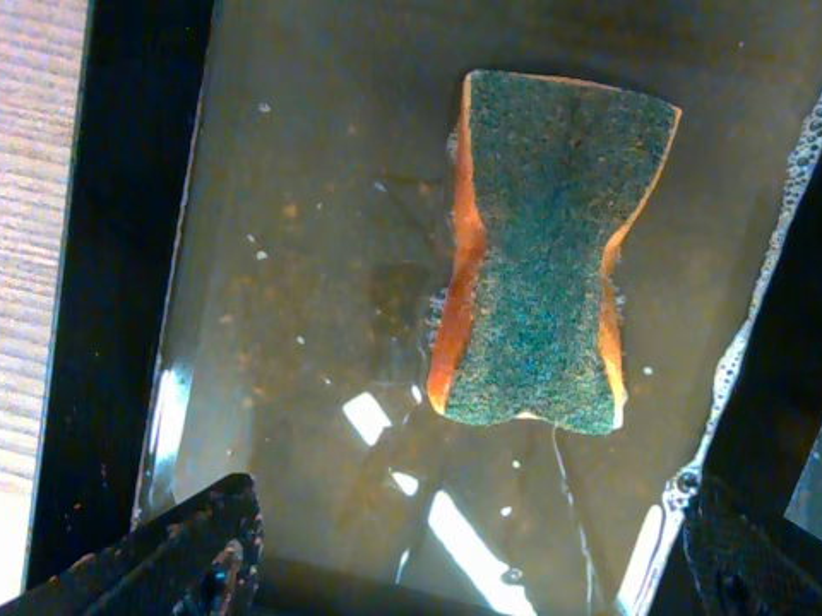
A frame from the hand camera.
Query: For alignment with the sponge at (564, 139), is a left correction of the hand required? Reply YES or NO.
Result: NO
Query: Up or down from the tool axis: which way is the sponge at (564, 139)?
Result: up
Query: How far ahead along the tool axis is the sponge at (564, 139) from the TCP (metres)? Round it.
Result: 0.06
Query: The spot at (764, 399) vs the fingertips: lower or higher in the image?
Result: higher
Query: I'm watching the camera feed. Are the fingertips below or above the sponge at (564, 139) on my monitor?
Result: below
